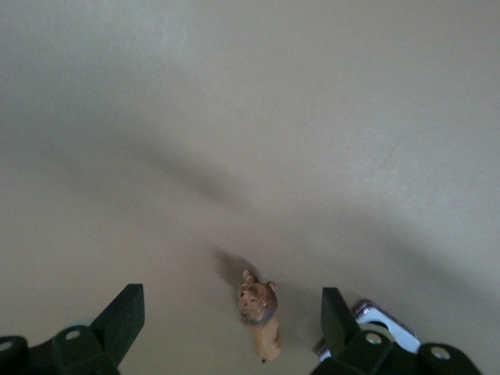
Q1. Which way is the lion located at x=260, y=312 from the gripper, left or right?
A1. Confirmed: right.

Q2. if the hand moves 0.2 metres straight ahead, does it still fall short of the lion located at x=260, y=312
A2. no

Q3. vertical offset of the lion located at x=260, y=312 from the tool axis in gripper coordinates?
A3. Move 0.053 metres down.

